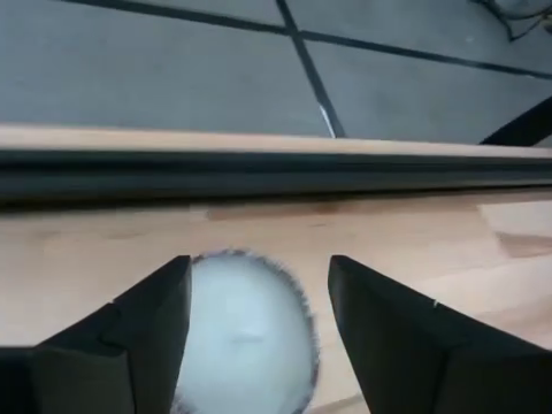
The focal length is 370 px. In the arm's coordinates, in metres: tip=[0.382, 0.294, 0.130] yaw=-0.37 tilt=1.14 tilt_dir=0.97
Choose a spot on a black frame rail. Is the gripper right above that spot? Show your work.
Black frame rail: at (205, 175)
Spot straight below the gripper: (223, 313)
Error right in the image ≈ -0.007 m
Error up in the image ≈ 0.072 m
Image right, in the arm's axes = (cos(yaw), sin(yaw)) = (cos(-0.37), sin(-0.37)) = (0.932, -0.362)
Image up, in the arm's axes = (-sin(yaw), cos(yaw)) = (0.362, 0.932)
Move = error right * image right + error up * image up = -0.007 * (0.932, -0.362) + 0.072 * (0.362, 0.932) = (0.020, 0.070) m
Goal = tip + move = (0.382, 0.294) + (0.020, 0.070) = (0.402, 0.364) m
Distance to move = sqrt(0.020^2 + 0.070^2) = 0.073 m
Lined up (within 0.02 m)? 0.073 >= 0.02, so no
